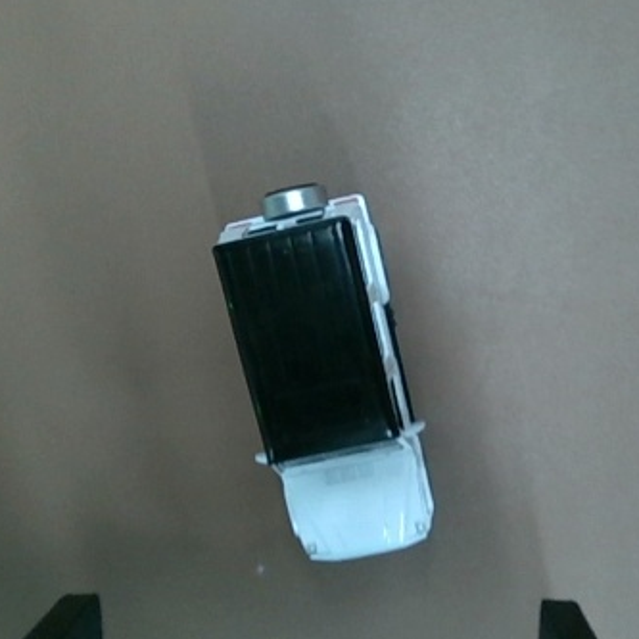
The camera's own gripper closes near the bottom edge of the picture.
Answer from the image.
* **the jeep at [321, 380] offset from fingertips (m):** left 0.006, up 0.042 and forward 0.072
